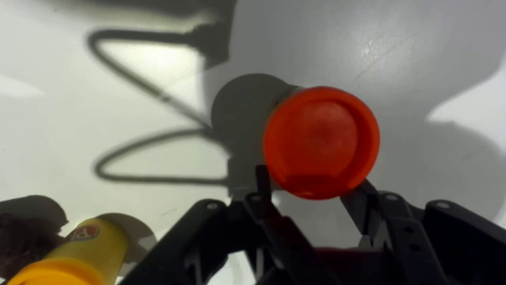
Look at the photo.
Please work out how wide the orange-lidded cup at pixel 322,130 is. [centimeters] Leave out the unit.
5
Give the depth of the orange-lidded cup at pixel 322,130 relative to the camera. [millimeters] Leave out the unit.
139
